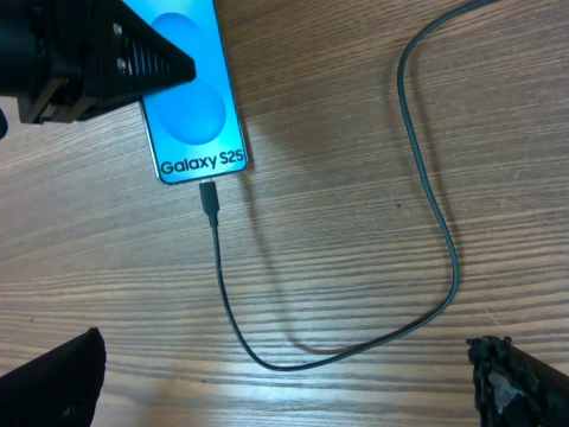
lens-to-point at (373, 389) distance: 30 cm
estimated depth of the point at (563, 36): 22 cm
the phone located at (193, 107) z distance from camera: 30 cm
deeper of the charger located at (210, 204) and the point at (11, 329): The point at (11, 329)
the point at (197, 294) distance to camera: 35 cm
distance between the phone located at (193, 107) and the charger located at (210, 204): 8 cm
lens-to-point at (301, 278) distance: 31 cm
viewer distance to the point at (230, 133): 30 cm
